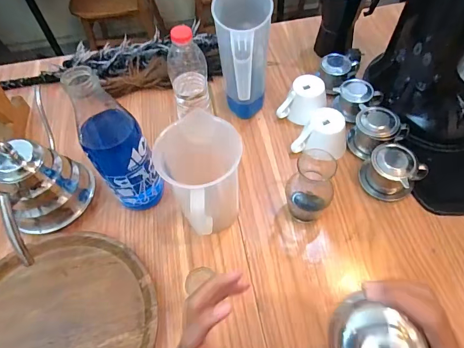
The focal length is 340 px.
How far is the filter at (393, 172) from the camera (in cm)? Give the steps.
Edges: (411, 151), (369, 195)
Physical size ≈ 10.4 cm
Apparent size = √((411 − 369)² + (195 − 151)²) = 61 px
Depth = focal length × physical size ÷ apparent size = 340 × 10.4 ÷ 61 = 58.0 cm
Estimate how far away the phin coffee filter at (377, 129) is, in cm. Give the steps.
Edges: (348, 133), (407, 133)
Physical size ≈ 11.1 cm
Apparent size = 407 − 348 = 59 px
Depth = focal length × physical size ÷ apparent size = 340 × 11.1 ÷ 59 = 64.0 cm
